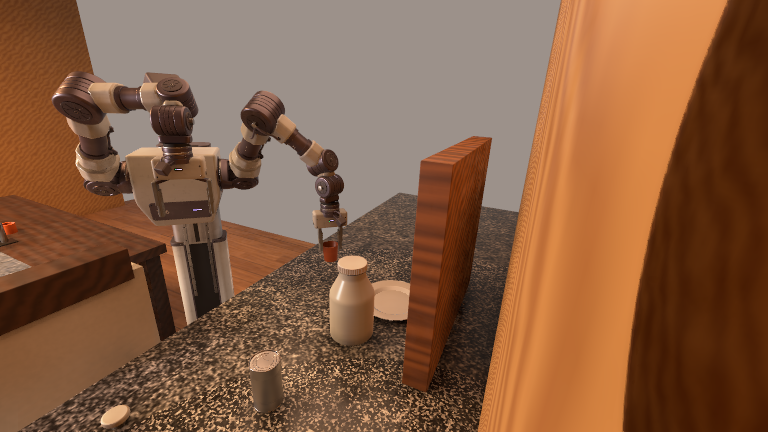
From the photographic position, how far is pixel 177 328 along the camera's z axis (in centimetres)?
218.5

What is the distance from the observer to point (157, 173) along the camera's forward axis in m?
0.74

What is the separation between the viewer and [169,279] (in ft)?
8.98

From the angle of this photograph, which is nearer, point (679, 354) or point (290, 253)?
point (679, 354)

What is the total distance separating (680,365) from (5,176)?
514.8 centimetres

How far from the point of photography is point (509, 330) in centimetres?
13.9

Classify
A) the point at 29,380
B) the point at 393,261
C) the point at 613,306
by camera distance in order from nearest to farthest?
the point at 613,306 → the point at 29,380 → the point at 393,261

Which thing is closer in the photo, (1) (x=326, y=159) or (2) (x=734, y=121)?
(2) (x=734, y=121)

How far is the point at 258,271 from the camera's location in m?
2.92

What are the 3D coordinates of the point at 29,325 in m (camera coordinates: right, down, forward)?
(-0.773, 0.239, 0.708)

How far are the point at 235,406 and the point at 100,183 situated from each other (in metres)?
0.84

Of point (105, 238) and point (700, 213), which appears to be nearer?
point (700, 213)

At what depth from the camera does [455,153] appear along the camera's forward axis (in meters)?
0.67

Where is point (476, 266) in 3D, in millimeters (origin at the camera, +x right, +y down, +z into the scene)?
(373, 203, 1308)

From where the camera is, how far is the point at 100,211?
412.2 centimetres

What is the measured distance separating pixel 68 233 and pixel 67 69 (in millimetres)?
3146

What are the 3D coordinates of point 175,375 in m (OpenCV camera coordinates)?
(-0.480, 0.367, 0.747)

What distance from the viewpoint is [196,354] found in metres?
0.81

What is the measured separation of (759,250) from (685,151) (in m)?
0.16

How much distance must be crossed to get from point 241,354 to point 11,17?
15.194 ft

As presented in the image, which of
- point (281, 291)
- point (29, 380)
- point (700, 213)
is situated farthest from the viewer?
point (281, 291)

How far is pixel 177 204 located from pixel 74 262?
379 millimetres

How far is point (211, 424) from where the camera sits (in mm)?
642
